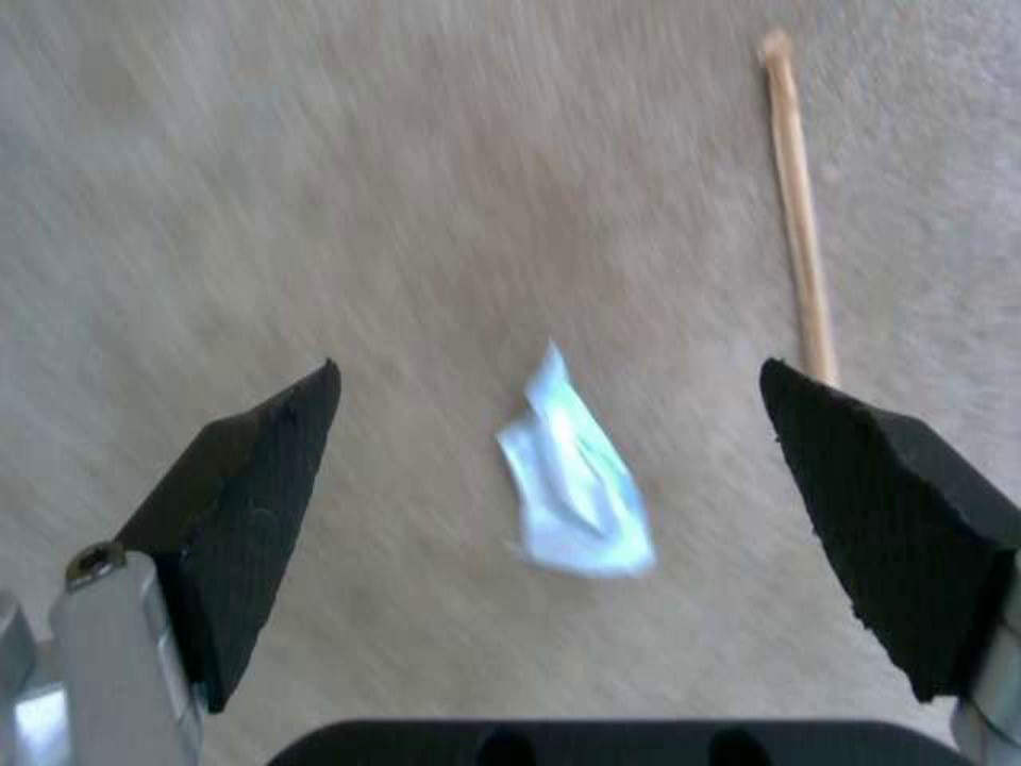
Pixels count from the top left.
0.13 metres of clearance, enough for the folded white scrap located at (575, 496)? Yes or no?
yes
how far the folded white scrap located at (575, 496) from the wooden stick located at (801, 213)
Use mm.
around 201 millimetres
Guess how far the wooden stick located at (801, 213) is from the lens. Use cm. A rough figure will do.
around 33 centimetres
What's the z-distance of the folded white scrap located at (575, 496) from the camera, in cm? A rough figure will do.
around 32 centimetres
